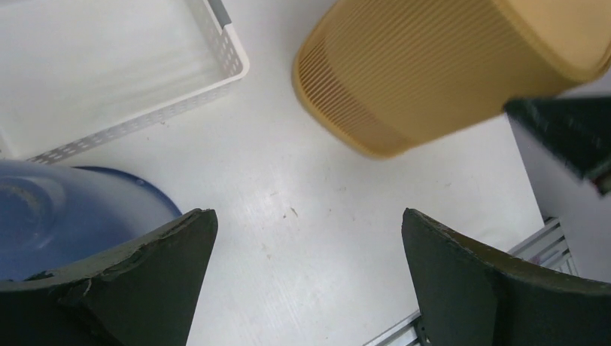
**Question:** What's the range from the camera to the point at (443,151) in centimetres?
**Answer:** 58.8 cm.

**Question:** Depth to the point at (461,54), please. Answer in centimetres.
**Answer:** 28.5 cm.

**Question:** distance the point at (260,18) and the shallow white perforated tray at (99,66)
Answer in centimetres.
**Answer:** 23.1 cm.

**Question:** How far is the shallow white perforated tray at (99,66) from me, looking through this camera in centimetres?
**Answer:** 42.3 cm.

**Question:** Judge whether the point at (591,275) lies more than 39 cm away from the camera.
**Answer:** Yes.

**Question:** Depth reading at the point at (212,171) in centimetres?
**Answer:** 45.4 cm.

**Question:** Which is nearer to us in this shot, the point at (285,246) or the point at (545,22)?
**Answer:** The point at (545,22).

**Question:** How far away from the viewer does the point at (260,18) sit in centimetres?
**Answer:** 50.2 cm.

